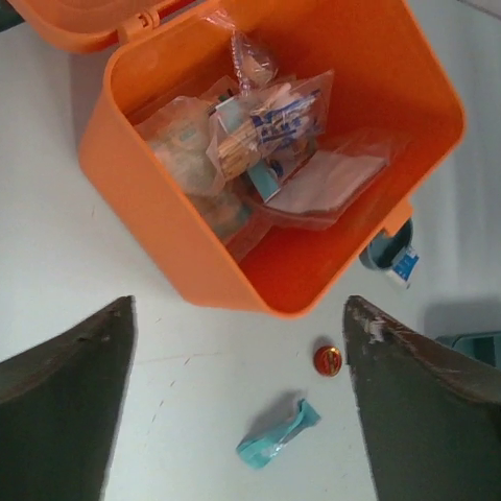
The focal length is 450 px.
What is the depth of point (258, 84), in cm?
33.6
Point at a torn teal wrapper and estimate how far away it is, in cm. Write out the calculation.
Location: (259, 449)
Endpoints: (244, 461), (311, 406)
Apparent size = √((311 - 244)² + (461 - 406)²) = 87 px
True size ≈ 6.8 cm
Distance from the camera = focal length · true size / apparent size = 450 · 6.8 / 87 = 35.2 cm
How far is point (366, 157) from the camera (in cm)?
34.3
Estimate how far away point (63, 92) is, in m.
0.309
